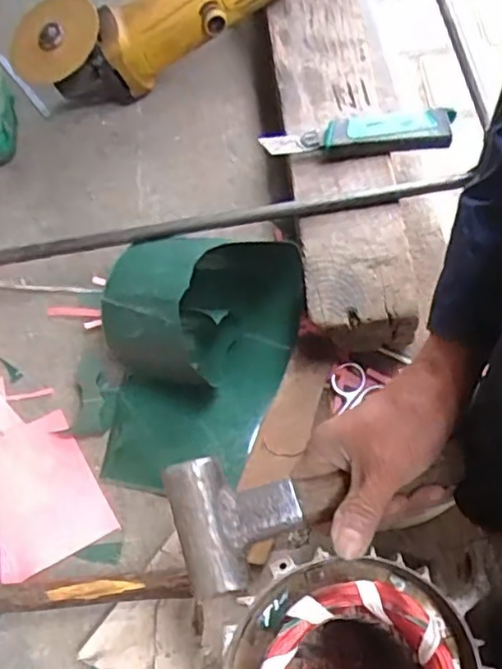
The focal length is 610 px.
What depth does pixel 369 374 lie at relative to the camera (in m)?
0.57

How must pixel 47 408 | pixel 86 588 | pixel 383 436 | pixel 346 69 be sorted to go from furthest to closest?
pixel 346 69 > pixel 47 408 > pixel 86 588 > pixel 383 436

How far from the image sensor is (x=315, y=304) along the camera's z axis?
0.55m

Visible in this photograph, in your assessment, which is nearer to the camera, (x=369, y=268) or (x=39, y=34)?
(x=369, y=268)

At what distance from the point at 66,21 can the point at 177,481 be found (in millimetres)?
527

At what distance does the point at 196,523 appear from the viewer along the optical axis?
384 mm

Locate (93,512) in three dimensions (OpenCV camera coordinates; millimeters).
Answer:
(-139, 159, 536)

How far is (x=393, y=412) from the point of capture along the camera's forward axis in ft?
1.22

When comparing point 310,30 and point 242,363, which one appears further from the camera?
point 310,30

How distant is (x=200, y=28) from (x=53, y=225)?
249 millimetres

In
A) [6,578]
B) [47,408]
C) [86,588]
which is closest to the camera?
[86,588]

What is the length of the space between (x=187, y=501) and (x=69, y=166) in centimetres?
47.1

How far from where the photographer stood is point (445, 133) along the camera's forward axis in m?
0.60

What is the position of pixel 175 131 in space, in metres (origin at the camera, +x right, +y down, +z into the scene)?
(-0.078, -0.210, 0.737)

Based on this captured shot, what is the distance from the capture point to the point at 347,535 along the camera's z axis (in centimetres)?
34.6

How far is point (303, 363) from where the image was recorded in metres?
0.58

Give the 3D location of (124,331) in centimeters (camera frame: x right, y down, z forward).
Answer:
(-10.2, 0.2, 52.7)

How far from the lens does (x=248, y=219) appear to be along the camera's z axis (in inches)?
23.13

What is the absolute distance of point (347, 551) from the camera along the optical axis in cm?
34.3

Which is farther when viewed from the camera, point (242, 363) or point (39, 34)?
point (39, 34)

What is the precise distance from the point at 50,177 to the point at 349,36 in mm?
344

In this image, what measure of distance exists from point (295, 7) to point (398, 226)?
10.83 inches

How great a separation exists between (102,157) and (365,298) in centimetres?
35.6
